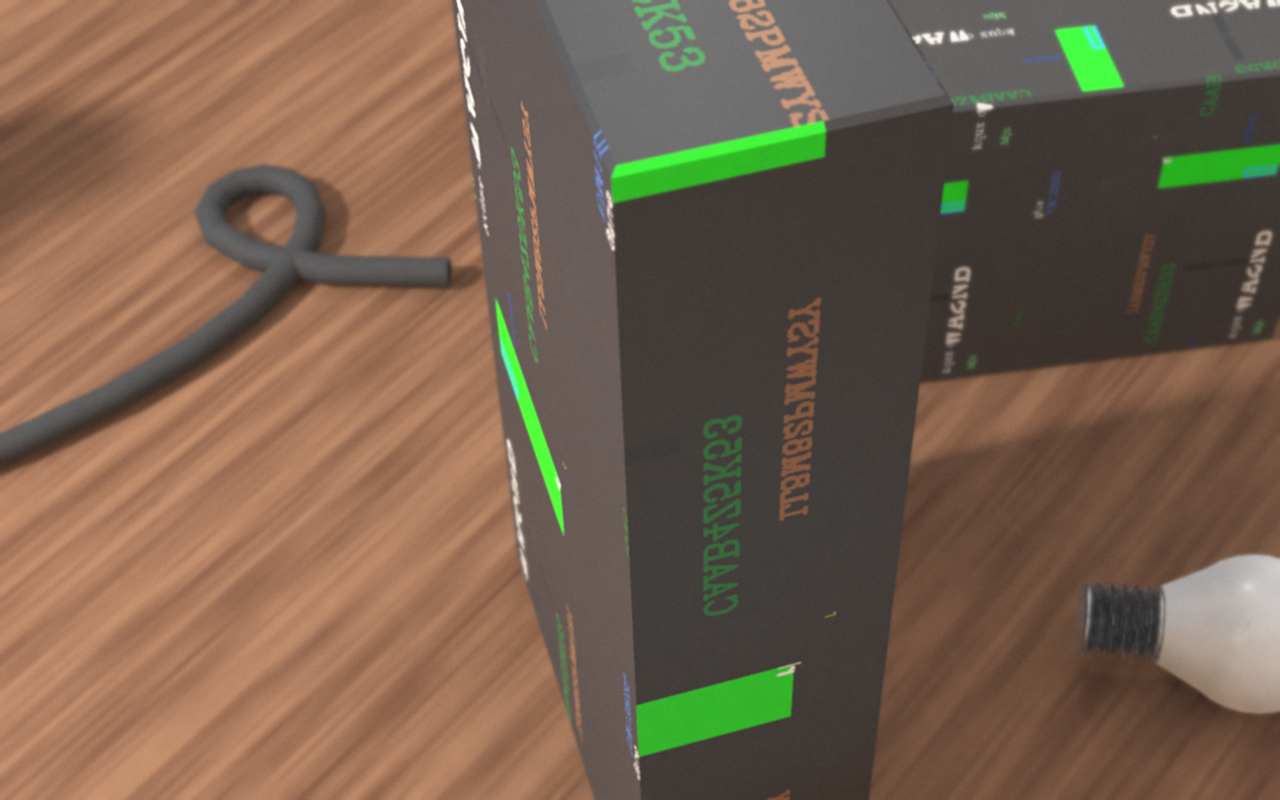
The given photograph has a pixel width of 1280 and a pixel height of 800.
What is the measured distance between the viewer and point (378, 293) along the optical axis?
43.9cm

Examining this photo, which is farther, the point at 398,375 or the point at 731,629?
the point at 398,375

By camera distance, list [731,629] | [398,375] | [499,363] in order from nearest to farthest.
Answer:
[731,629] → [499,363] → [398,375]

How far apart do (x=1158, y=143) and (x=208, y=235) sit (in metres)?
0.208

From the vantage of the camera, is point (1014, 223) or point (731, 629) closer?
point (731, 629)

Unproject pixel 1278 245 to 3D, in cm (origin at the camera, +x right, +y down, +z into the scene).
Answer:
(12.9, -3.1, 40.0)

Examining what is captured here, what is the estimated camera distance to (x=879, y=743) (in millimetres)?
359

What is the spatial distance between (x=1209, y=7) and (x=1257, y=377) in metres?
0.083

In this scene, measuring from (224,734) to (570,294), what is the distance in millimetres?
159

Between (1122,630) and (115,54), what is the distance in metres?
0.291

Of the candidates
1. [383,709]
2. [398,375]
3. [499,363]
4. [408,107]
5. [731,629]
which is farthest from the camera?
[408,107]

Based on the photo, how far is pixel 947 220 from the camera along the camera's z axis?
0.381 meters

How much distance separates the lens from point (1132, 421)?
16.08 inches

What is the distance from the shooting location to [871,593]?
0.265 metres

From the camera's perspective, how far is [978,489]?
398 millimetres

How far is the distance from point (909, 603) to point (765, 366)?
0.542 feet

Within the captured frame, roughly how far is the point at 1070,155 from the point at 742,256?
0.180 meters

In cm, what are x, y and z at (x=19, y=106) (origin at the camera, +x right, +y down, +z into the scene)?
(-15.2, -7.2, 48.4)

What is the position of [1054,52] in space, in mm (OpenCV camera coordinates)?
(78, -65, 370)

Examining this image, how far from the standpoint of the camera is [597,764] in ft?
1.094

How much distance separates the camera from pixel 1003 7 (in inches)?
14.93

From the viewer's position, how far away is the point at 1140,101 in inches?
14.38
